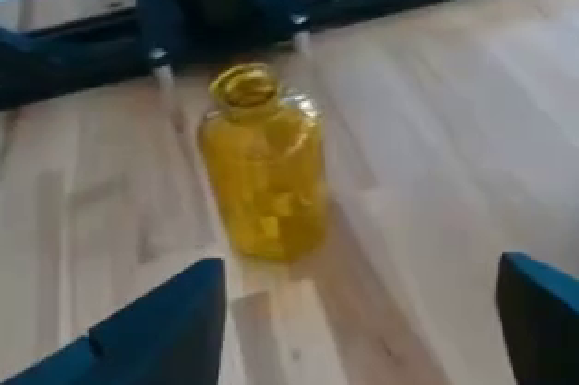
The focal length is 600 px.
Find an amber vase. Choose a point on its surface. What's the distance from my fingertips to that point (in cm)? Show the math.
Where the fingertips would meet: pixel (362, 282), depth: about 10.9 cm
Amber vase: pixel (264, 163), depth: about 27.9 cm
Ahead = object depth - fingertip depth = 27.9 - 10.9 = 17.0 cm
Right of the fingertips: about -2.9 cm
Down from the fingertips: about -2.7 cm
Distance = sqrt(ahead^2 + right^2 + down^2) = sqrt(17.0^2 + (-2.9)^2 + (-2.7)^2) = 17.5 cm
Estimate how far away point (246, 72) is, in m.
0.281
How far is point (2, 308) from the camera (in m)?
0.322
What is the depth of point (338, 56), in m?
0.452
